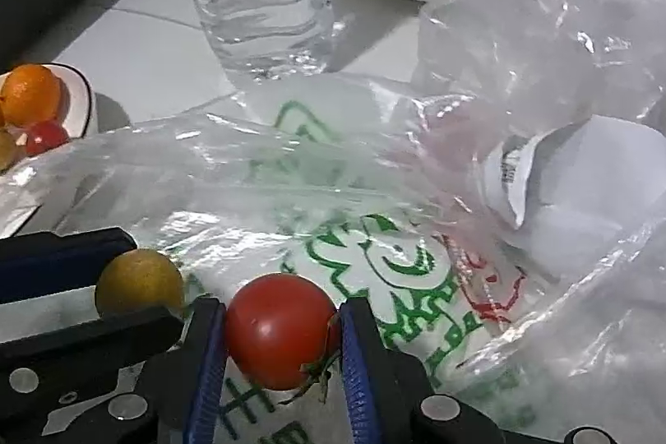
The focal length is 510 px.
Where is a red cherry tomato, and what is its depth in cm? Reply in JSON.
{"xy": [276, 325], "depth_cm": 10.9}
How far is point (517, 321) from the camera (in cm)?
12.7
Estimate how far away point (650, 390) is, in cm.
10.8
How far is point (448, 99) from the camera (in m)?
0.160
